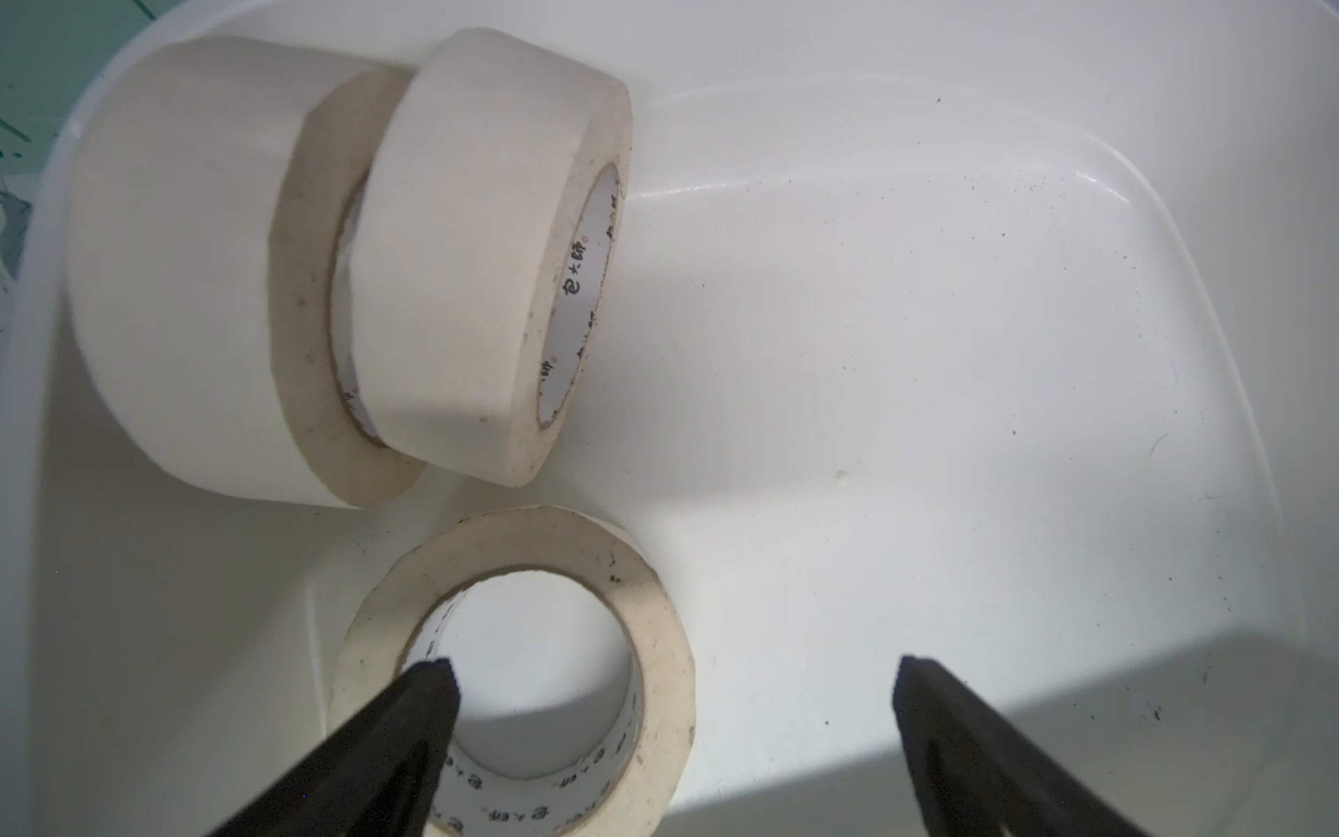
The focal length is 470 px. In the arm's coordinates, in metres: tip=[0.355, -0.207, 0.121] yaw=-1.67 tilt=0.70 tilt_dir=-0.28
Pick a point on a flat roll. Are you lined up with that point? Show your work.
Flat roll: at (653, 623)
Where the gripper would land if lowered vertically: (639, 618)
Gap right in the picture ≈ 0.004 m
Gap up in the picture ≈ -0.002 m
Picture right, in the arm's axes = (cos(yaw), sin(yaw)) = (cos(-1.67), sin(-1.67)) = (-0.099, -0.995)
Picture up, in the arm's axes = (-sin(yaw), cos(yaw)) = (0.995, -0.099)
Move = gap right * picture right + gap up * picture up = 0.004 * (-0.099, -0.995) + (-0.002) * (0.995, -0.099) = (-0.002, -0.004) m
Target = tip + move = (0.355, -0.207) + (-0.002, -0.004) = (0.353, -0.211) m
Distance to move = sqrt((-0.002)^2 + (-0.004)^2) = 0.004 m
Lined up (within 0.02 m)? 0.004 < 0.02, so yes
